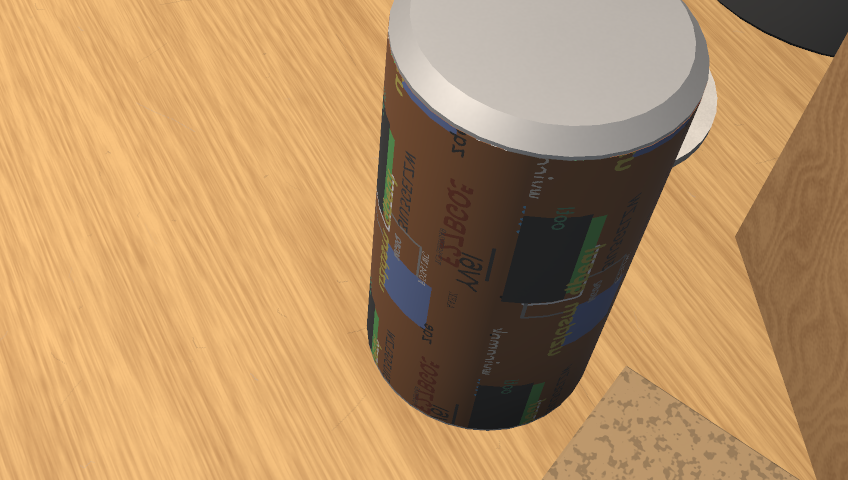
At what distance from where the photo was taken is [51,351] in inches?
11.16

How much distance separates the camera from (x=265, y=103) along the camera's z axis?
13.70 inches

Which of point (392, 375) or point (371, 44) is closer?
point (392, 375)

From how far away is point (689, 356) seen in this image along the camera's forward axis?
30.0cm

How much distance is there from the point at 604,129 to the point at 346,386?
13.0 centimetres

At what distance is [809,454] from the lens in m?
0.28

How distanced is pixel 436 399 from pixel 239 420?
0.06m

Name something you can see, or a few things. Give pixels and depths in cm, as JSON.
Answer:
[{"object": "can", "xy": [518, 190], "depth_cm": 19.3}]

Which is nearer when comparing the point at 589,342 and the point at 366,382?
the point at 589,342

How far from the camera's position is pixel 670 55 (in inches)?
7.78

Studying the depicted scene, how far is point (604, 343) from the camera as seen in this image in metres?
0.30

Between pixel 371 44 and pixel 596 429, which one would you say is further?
pixel 371 44

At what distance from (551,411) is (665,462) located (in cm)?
3.8

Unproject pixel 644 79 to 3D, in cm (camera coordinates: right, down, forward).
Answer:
(4.3, -3.1, 19.3)

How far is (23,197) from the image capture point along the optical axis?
0.32 m

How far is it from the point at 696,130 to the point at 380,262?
0.508 ft

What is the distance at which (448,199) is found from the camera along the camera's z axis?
0.20 meters

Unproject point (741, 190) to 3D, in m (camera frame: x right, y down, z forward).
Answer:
(0.109, -0.017, 0.342)
